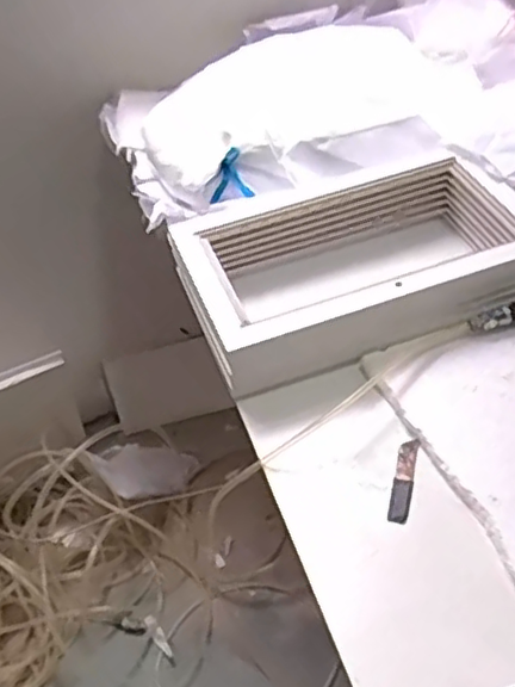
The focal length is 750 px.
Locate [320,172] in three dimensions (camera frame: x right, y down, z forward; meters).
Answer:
(0.091, -0.244, 1.096)

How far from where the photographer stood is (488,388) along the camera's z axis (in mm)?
841

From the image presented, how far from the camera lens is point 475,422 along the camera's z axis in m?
0.803

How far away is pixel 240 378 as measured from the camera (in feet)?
2.840

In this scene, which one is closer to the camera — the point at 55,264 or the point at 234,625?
the point at 234,625

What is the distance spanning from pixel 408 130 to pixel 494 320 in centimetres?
36.5

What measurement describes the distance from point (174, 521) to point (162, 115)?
36.85 inches

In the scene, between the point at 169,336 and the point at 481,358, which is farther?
the point at 169,336

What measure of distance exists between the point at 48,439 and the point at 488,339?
1.080 m

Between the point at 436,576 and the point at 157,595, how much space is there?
1051 millimetres

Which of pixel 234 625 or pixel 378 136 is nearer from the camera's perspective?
pixel 378 136

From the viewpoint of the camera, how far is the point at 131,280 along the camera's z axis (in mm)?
1923

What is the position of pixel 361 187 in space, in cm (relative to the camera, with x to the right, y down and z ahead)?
(15.2, -22.4, 109.9)

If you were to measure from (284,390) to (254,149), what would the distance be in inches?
16.11

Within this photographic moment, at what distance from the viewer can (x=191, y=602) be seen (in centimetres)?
161.2

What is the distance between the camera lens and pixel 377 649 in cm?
65.1

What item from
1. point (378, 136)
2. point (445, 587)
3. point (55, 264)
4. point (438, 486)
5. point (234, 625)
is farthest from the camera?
point (55, 264)

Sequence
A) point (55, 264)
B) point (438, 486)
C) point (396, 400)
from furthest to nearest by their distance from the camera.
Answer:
point (55, 264) → point (396, 400) → point (438, 486)

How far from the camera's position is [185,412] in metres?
1.979

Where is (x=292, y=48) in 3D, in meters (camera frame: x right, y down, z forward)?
(0.065, -0.528, 1.387)

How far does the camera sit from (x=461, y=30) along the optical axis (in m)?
1.363

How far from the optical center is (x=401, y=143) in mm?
1115

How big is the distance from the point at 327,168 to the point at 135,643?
1038 mm
